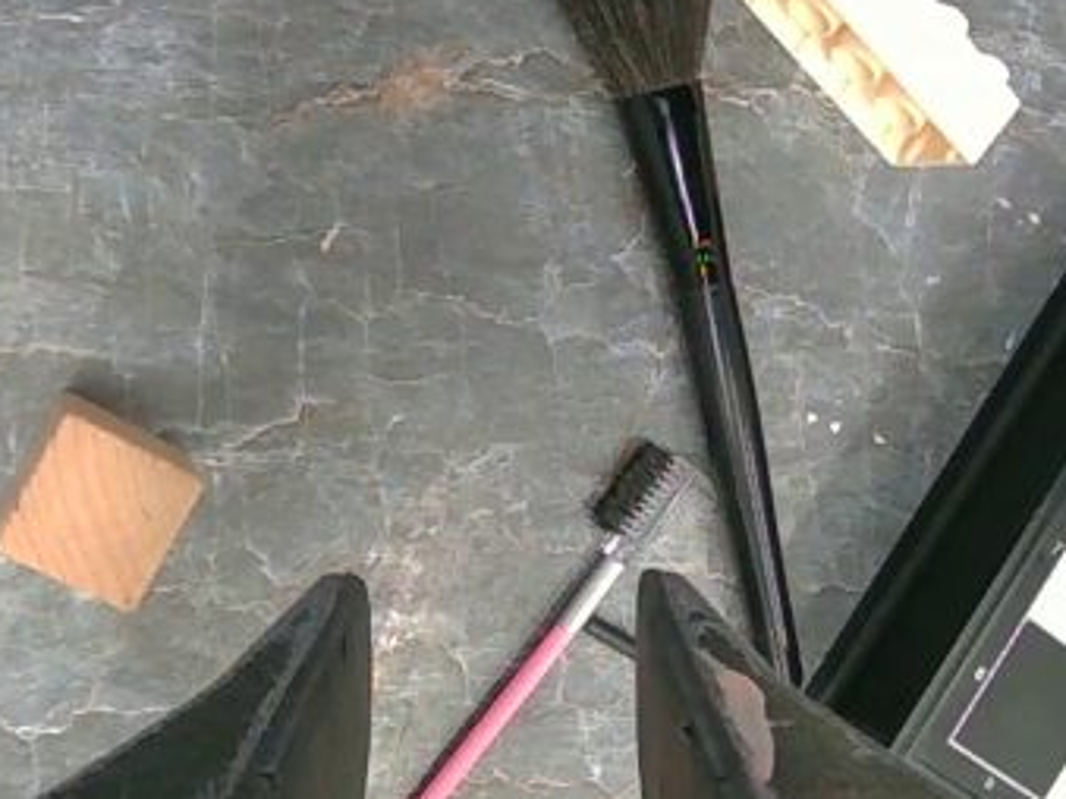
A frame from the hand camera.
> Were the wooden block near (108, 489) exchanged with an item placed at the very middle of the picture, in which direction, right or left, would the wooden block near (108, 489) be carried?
right
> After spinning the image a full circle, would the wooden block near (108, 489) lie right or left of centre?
left
